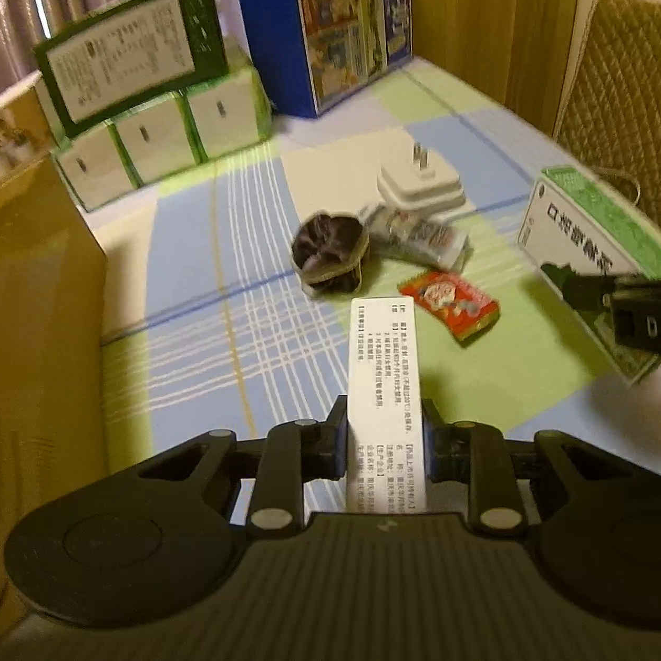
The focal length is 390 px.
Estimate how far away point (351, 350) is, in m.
0.143
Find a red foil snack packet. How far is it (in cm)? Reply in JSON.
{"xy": [458, 305], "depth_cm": 24.9}
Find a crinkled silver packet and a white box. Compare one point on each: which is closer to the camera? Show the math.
Crinkled silver packet: at (424, 237), depth ~ 28.3 cm
White box: at (385, 393), depth ~ 13.3 cm
Depths: 13.3 < 28.3
Closer: white box
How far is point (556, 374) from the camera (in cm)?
23.4
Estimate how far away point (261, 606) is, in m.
0.040
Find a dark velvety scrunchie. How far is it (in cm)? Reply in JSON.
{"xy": [330, 251], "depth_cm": 25.5}
